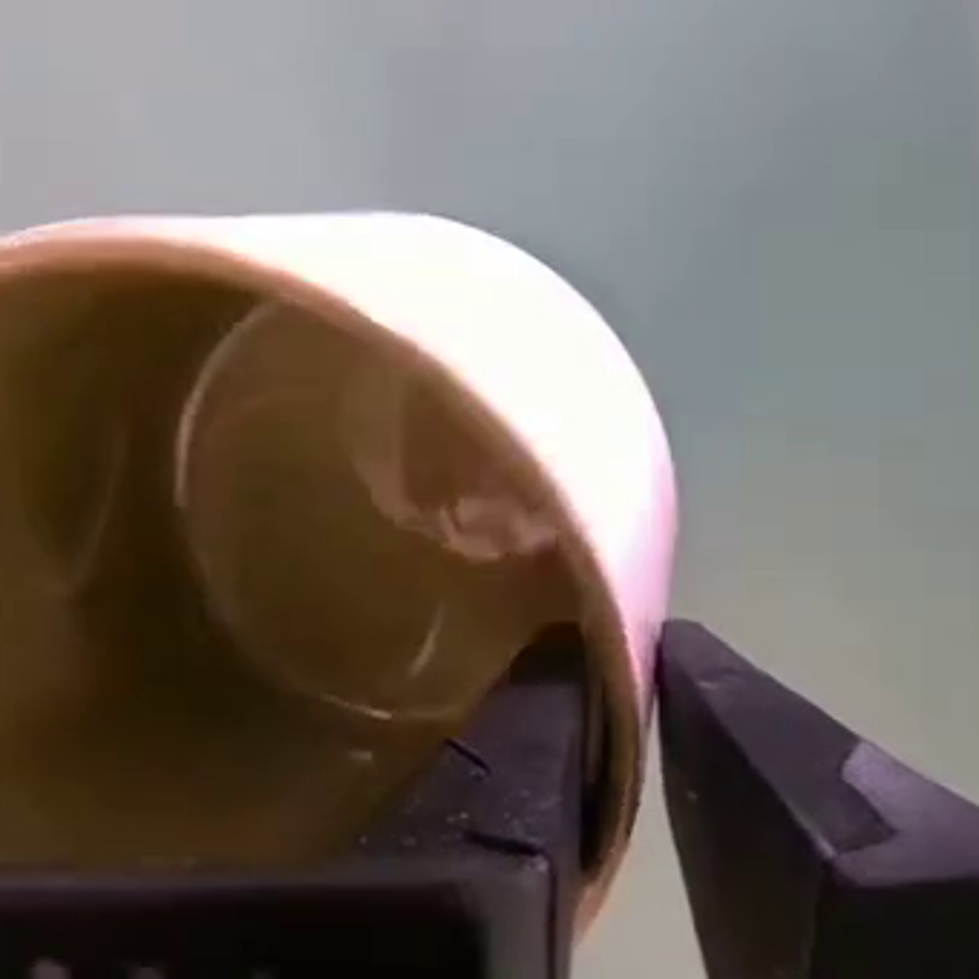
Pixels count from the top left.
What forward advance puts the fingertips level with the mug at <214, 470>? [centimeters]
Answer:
3.4
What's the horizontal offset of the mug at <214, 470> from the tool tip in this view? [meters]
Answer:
left 0.061
